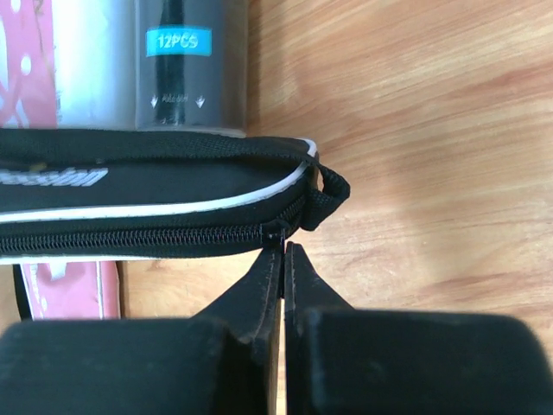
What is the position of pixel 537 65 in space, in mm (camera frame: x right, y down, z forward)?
(117, -64, 162)

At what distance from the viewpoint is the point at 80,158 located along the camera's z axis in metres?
0.163

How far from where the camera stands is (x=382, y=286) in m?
0.209

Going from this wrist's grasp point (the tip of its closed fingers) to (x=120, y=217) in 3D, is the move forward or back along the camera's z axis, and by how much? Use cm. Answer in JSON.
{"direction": "back", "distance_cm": 2.3}

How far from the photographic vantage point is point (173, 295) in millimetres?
303

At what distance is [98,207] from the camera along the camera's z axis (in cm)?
12.8

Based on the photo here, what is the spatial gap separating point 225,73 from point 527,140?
0.157m

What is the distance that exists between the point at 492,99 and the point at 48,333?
19.5cm

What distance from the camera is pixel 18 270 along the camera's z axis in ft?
1.368

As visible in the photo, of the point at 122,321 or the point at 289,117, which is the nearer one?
the point at 122,321

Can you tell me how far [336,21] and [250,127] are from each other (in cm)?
8.3

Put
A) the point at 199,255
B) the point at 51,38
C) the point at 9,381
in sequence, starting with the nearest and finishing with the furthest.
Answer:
the point at 9,381
the point at 199,255
the point at 51,38

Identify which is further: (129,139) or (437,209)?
(437,209)

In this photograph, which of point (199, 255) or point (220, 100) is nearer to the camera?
point (199, 255)

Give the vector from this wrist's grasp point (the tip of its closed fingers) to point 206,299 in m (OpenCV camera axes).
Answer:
(-0.050, 0.053, 0.135)

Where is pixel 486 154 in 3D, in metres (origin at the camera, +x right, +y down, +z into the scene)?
(0.101, -0.026, 0.176)

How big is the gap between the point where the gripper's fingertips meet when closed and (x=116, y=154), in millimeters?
78

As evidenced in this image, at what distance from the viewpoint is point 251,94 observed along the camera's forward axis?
24.4 cm

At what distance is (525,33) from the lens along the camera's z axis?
163 millimetres

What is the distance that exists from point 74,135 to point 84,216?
0.193 ft

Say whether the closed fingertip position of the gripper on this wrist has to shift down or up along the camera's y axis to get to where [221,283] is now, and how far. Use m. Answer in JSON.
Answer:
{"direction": "down", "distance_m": 0.039}

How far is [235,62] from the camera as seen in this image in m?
0.214

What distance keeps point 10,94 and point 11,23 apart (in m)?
0.064

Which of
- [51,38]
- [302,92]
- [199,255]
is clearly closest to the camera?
[199,255]

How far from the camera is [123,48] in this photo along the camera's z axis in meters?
0.246

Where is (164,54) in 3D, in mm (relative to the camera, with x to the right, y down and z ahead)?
(-60, -82, 198)

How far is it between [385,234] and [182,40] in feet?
0.499
